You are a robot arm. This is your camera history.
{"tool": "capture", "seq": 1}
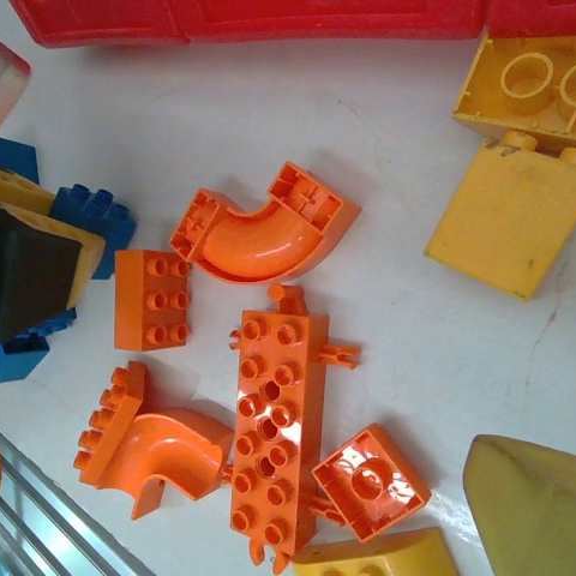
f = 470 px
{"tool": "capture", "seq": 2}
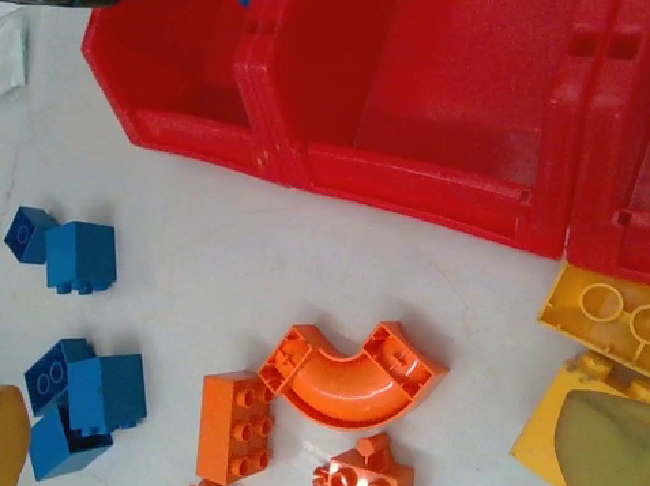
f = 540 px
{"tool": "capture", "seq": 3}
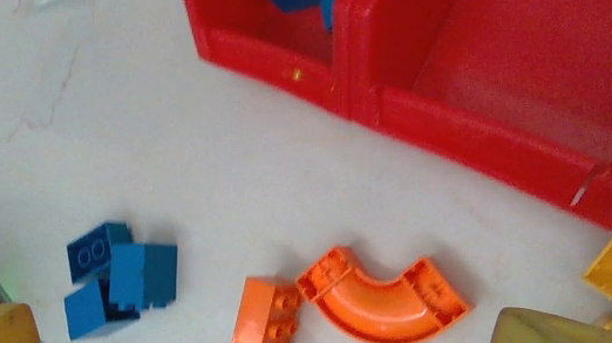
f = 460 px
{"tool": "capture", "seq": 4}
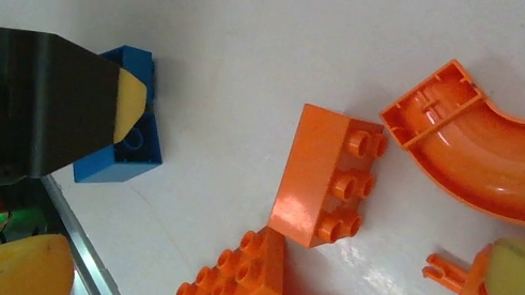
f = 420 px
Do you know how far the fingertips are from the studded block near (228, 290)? 8.8 cm
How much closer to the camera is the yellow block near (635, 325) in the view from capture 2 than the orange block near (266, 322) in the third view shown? 6.3 cm
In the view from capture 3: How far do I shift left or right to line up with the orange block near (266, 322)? 0.2 cm to the right
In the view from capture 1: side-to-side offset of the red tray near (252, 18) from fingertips 0.8 cm to the right
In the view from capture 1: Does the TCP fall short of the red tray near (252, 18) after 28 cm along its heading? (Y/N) N
